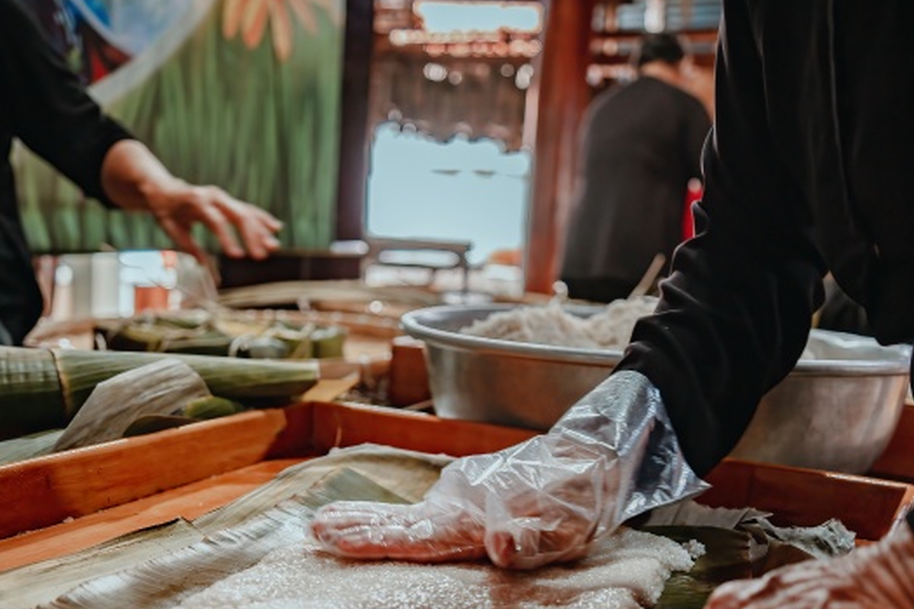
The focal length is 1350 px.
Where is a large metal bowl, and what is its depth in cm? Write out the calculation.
Pixel: (780, 427)
Edge pixels: (425, 357), (899, 413)
Size in the image = √((899 - 425)² + (413 - 357)²) = 477 px
Physical size ≈ 47.9 cm
Distance from the camera = focal length × physical size / size in the image = 1350 × 47.9 / 477 = 135.6 cm
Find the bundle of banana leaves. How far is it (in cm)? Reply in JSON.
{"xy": [80, 371], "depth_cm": 140.9}
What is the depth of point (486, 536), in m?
1.051
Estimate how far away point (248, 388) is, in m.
1.457
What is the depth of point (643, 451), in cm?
114.7
